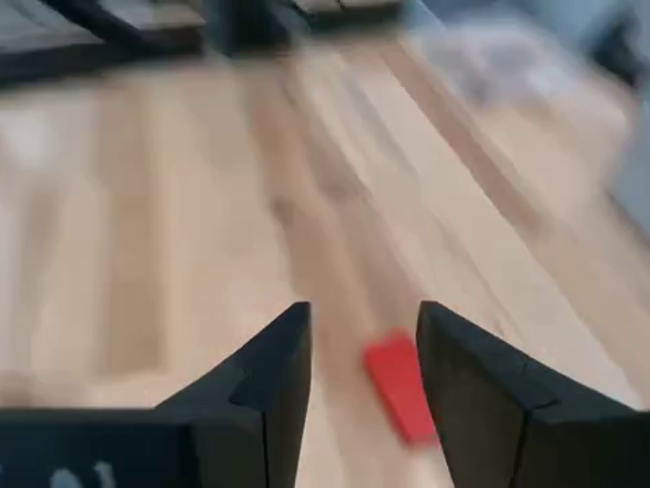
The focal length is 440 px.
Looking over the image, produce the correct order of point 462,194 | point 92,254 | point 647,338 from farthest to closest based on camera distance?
point 462,194, point 92,254, point 647,338

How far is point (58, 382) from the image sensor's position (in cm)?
26.7

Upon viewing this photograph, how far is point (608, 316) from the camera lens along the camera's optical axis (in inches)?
11.35

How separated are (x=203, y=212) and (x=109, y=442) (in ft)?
1.131

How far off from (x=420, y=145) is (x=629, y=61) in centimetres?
28.2

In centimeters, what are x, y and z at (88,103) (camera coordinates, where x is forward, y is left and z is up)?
(48.6, 26.7, 15.8)

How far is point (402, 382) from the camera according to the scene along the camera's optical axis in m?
0.247

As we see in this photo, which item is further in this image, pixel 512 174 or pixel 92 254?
pixel 512 174

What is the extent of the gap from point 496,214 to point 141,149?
33.4cm

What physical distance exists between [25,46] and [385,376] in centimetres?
60.0

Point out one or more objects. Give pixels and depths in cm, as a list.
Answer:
- loose red block (398, 387): 24.6 cm

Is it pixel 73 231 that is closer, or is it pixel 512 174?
pixel 73 231

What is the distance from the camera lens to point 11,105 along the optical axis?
1.602 ft

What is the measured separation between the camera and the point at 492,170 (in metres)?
0.390

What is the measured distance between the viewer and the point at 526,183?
1.235ft

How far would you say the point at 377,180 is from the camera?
385 millimetres

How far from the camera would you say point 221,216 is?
0.360m

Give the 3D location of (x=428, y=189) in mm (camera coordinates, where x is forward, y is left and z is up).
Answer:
(376, -90, 47)
